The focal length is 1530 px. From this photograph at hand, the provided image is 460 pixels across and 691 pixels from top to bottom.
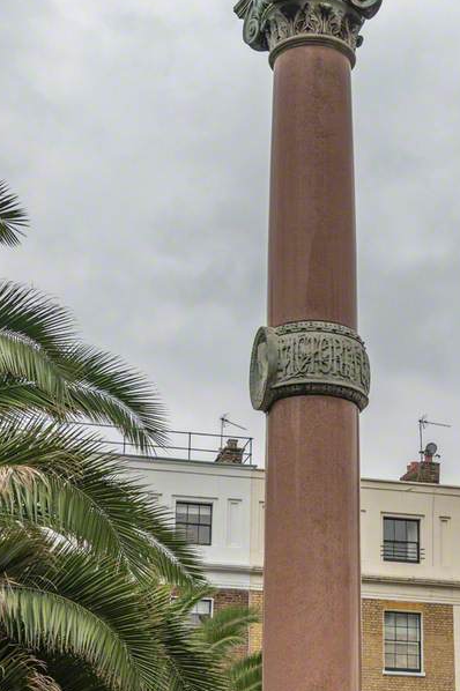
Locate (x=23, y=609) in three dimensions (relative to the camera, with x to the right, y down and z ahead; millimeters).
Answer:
(-1249, 1595, 9173)

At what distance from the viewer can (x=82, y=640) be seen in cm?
930

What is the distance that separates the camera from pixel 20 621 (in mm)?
9276

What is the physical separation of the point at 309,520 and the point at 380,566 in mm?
28957

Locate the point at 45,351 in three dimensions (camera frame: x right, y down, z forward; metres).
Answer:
(-1.44, 0.05, 12.07)

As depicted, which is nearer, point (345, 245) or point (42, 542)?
point (42, 542)

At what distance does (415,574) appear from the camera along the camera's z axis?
40.3 metres

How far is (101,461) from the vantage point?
11.2 metres

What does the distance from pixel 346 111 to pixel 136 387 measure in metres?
2.98

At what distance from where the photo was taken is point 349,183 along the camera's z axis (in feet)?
42.9

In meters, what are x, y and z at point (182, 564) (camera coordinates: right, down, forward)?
(-0.42, 1.90, 13.18)

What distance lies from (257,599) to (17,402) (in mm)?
28804

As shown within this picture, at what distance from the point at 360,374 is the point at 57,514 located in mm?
3035

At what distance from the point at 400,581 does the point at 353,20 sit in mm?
27975

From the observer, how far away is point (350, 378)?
12303 mm

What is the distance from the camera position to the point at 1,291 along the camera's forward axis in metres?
11.8

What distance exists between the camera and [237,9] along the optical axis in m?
14.6

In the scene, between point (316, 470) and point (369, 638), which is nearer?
point (316, 470)

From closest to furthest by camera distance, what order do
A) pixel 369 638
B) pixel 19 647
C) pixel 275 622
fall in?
pixel 19 647 < pixel 275 622 < pixel 369 638

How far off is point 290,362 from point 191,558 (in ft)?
6.71

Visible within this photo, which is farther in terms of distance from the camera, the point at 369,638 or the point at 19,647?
the point at 369,638

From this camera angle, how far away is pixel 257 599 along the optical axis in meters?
39.2

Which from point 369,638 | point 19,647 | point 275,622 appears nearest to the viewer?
point 19,647
